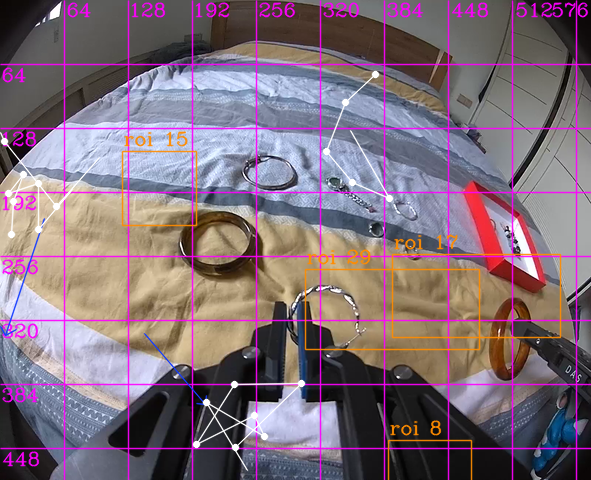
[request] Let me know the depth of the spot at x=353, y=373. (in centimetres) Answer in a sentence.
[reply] The spot at x=353, y=373 has a depth from the camera of 6.2 centimeters.
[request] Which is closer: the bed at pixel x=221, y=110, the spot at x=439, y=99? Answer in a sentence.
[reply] From the camera's viewpoint, the closer of the bed at pixel x=221, y=110 and the spot at x=439, y=99 is the bed at pixel x=221, y=110.
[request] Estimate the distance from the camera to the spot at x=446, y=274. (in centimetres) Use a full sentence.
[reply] The distance between the camera and the spot at x=446, y=274 comes out to 24.1 centimeters.
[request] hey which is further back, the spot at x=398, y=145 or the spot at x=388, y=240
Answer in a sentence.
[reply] Of the pair the spot at x=398, y=145 and the spot at x=388, y=240, the one farther out is the spot at x=398, y=145.
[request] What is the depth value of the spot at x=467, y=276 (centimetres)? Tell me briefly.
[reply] The depth of the spot at x=467, y=276 is 24.7 centimeters.
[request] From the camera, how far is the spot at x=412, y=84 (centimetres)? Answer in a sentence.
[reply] From the lens, the spot at x=412, y=84 is about 105.1 centimeters away.
